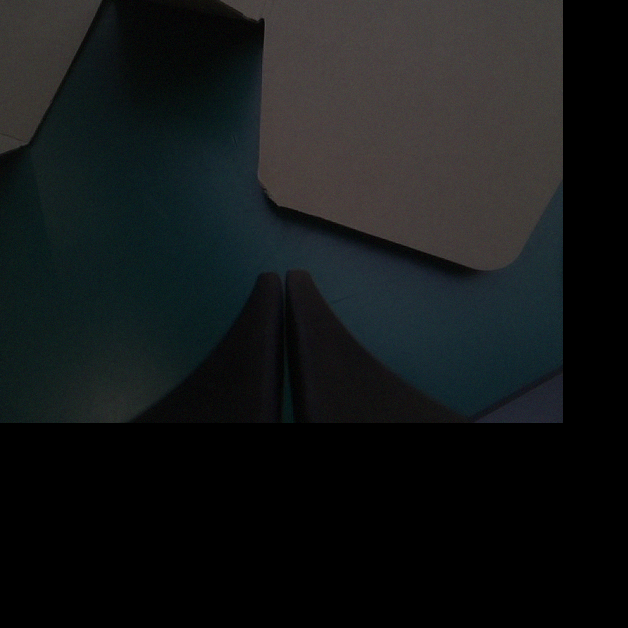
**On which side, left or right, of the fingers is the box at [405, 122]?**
right

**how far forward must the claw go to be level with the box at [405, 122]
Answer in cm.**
12.5

